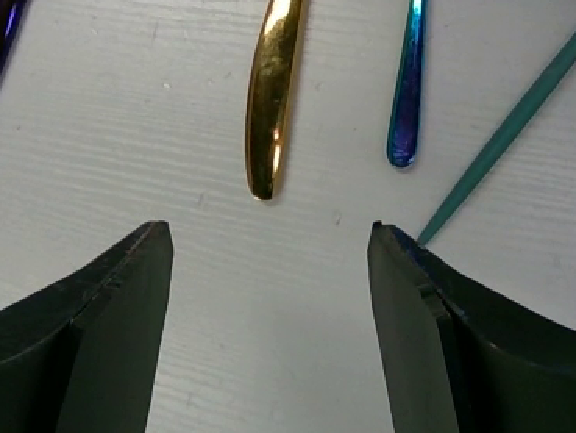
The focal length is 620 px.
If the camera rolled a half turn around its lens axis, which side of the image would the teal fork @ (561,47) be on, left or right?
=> Left.
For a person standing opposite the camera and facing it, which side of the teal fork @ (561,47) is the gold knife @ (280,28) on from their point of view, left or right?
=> Right.
